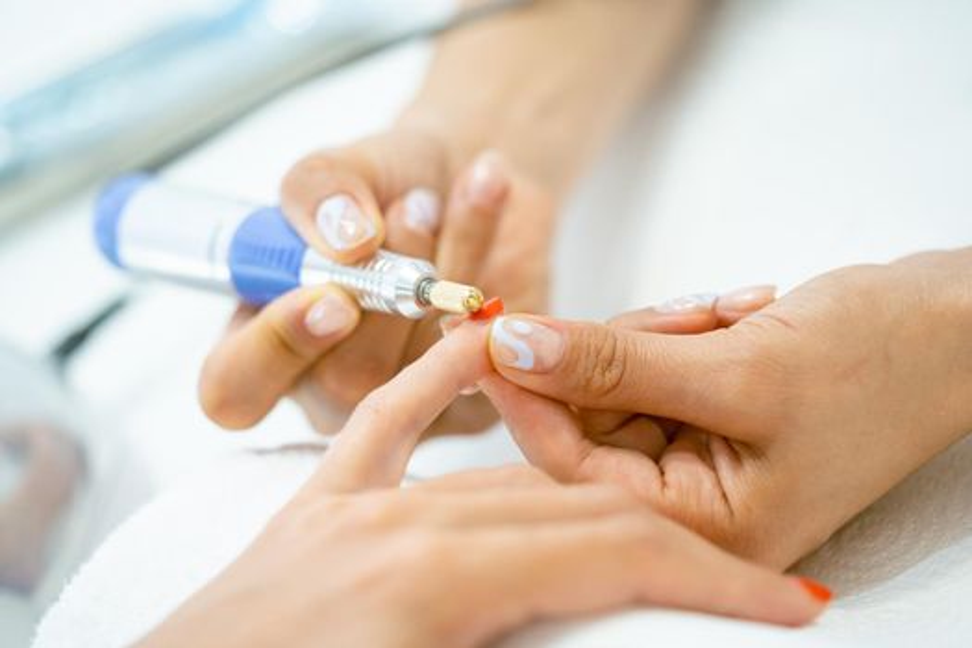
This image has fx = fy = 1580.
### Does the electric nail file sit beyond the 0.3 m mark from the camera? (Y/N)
Y

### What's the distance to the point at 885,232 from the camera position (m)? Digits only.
0.522

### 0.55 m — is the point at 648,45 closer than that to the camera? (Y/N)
N

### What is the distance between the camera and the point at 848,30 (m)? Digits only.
0.641

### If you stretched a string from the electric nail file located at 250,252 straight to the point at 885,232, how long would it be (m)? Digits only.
0.208

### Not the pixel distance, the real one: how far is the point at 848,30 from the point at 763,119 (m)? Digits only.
0.065

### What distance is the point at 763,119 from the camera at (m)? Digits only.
0.610

